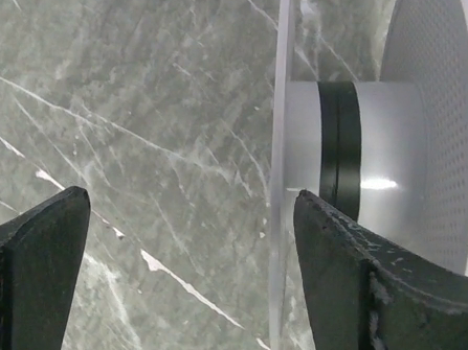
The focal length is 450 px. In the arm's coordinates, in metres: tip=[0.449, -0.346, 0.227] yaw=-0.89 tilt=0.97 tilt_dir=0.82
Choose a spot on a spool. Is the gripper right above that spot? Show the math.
Spool: at (380, 141)
Going straight down, the gripper lands at: (252, 184)
Gap right in the image ≈ 0.072 m
Gap up in the image ≈ 0.023 m
Image right, in the arm's axes = (cos(yaw), sin(yaw)) = (cos(-0.89), sin(-0.89)) = (0.629, -0.777)
Image up, in the arm's axes = (-sin(yaw), cos(yaw)) = (0.777, 0.629)
Move = gap right * image right + gap up * image up = 0.072 * (0.629, -0.777) + 0.023 * (0.777, 0.629) = (0.063, -0.041) m
Target = tip + move = (0.449, -0.346) + (0.063, -0.041) = (0.512, -0.387) m
Length of the move = sqrt(0.063^2 + (-0.041)^2) = 0.075 m
Lined up (within 0.02 m)? 0.075 >= 0.02, so no
